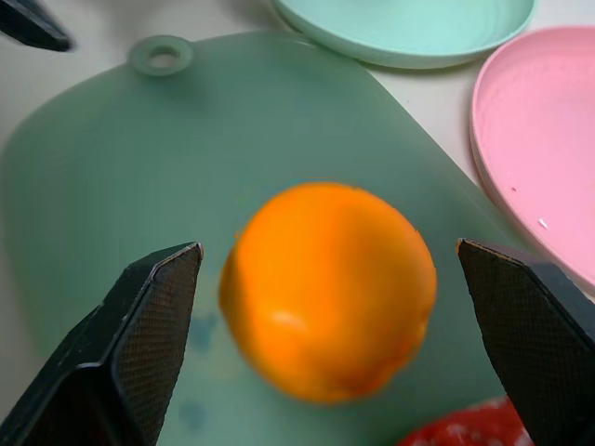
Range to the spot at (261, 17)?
roughly 25.1 cm
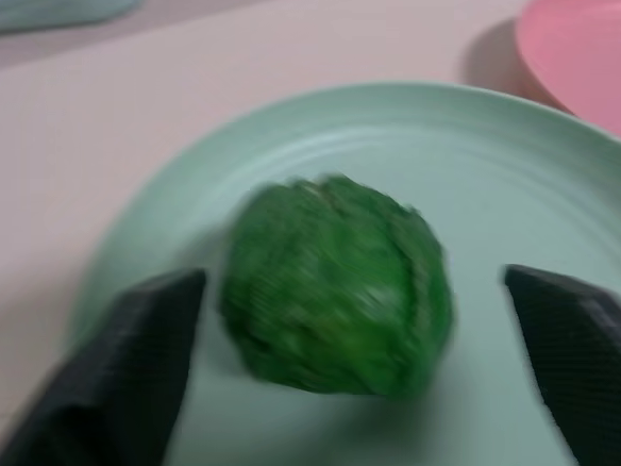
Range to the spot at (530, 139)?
roughly 17.1 cm
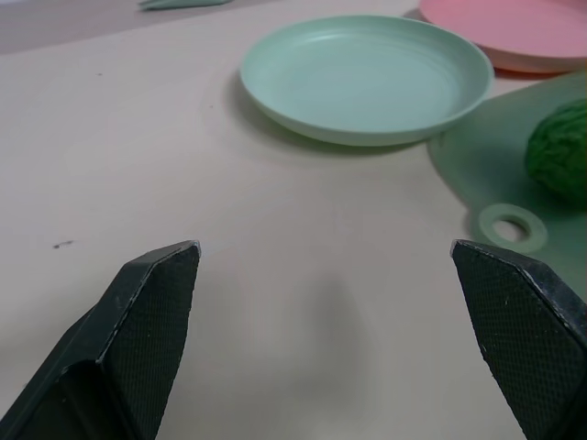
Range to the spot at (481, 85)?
roughly 26.5 cm
